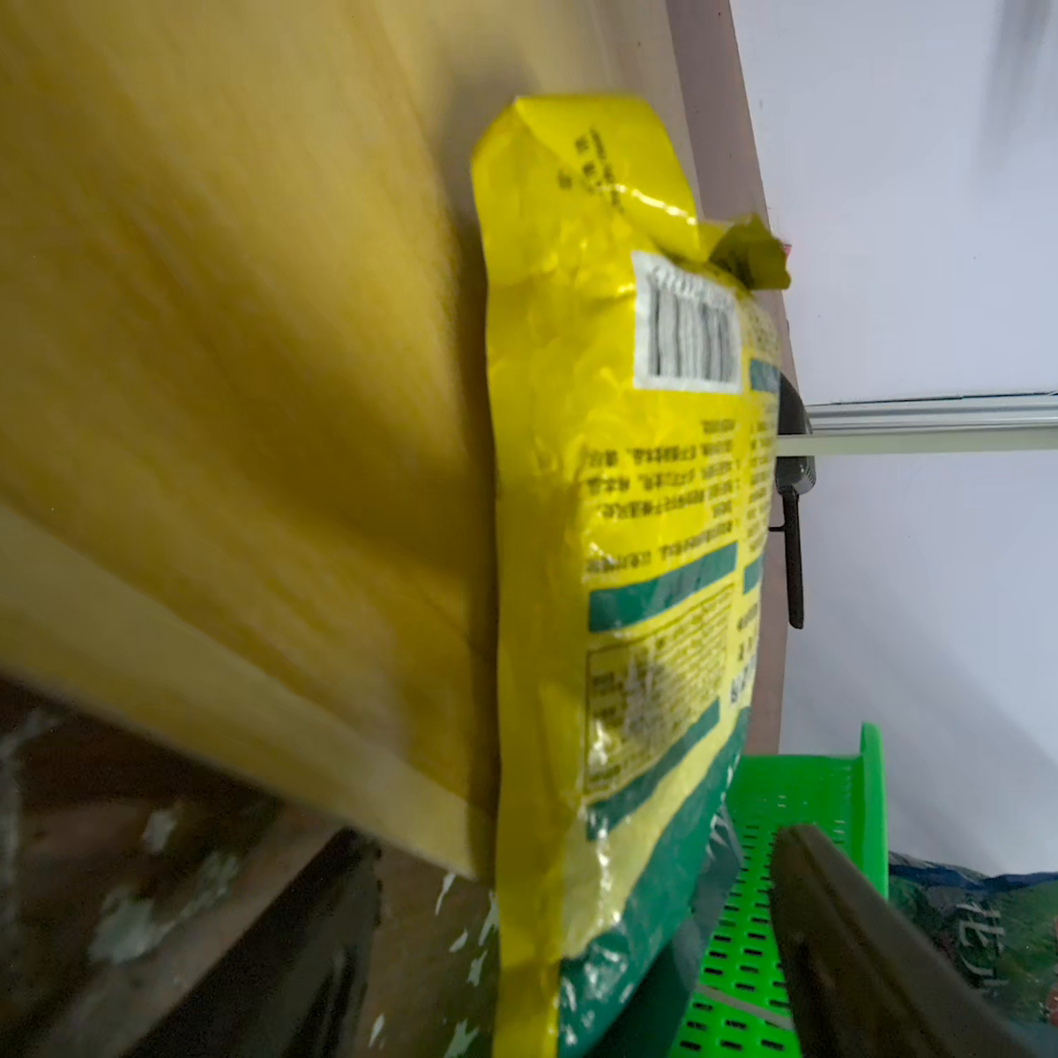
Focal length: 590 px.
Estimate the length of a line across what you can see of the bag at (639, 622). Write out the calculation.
Physical size ≈ 13.7 cm
Endpoints: (626, 98), (649, 965)
Size in the image = √((649 - 626)² + (965 - 98)²) = 867 px
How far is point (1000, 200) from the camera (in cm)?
52.4
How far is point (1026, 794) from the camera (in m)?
0.66
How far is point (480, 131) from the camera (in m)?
0.09
